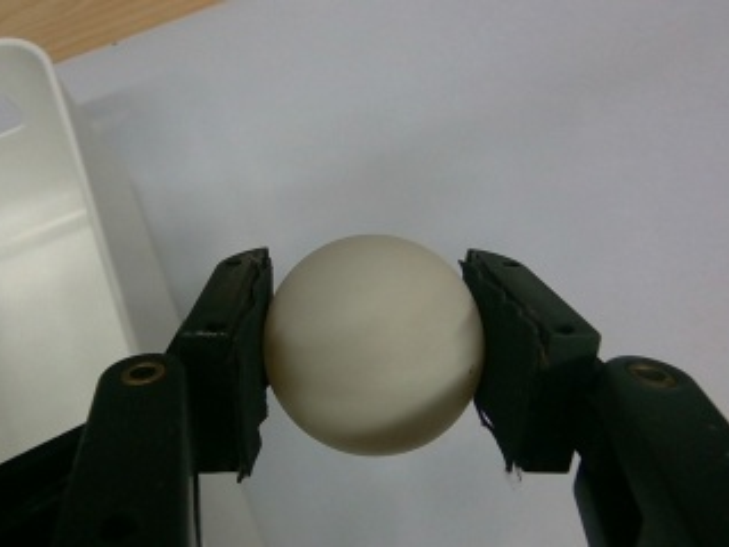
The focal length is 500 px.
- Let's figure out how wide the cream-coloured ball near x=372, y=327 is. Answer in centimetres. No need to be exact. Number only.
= 4
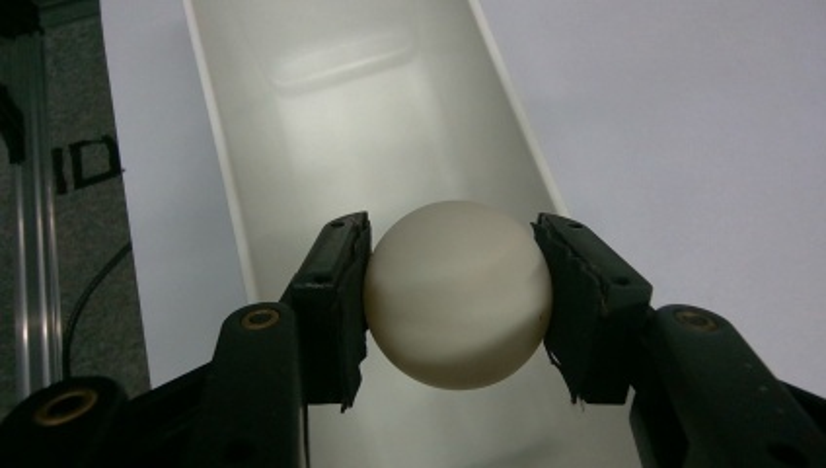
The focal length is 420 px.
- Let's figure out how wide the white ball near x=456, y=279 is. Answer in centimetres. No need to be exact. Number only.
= 4
